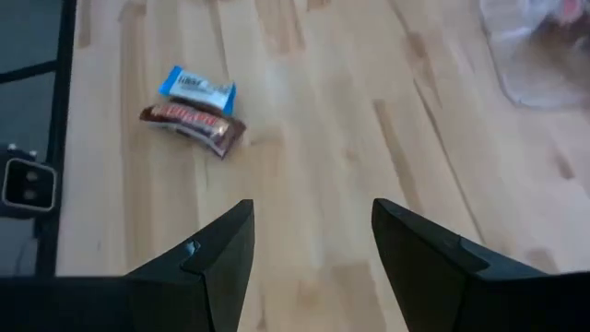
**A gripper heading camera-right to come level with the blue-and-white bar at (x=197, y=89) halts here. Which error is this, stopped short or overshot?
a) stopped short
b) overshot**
b) overshot

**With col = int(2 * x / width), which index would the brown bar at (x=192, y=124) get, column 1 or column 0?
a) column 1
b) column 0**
b) column 0

